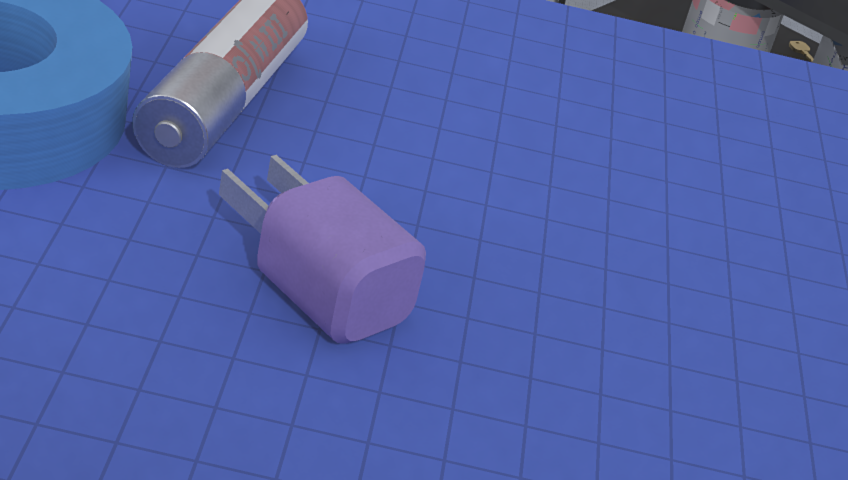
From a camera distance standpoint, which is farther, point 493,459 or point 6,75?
point 6,75

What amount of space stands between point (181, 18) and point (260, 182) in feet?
0.245

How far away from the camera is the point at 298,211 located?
0.297 metres

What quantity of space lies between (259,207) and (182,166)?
0.117ft

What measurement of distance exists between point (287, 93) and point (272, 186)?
42 millimetres

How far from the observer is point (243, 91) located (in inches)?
13.64

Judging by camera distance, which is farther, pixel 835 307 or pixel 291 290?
pixel 835 307

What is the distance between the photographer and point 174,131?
0.330 m

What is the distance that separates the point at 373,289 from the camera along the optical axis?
292 millimetres

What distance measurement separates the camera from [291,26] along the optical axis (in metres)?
0.372

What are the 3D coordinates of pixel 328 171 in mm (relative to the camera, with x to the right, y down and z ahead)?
(-22, -16, 348)

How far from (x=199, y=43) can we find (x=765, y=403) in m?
0.153

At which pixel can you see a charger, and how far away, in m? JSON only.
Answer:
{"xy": [331, 251], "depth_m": 0.290}

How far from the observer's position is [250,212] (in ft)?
1.022

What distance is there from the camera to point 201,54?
34.5cm

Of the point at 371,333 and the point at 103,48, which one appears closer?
the point at 371,333

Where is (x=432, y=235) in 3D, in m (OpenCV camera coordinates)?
(0.002, -0.001, 0.336)

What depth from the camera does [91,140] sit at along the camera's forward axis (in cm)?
32.7
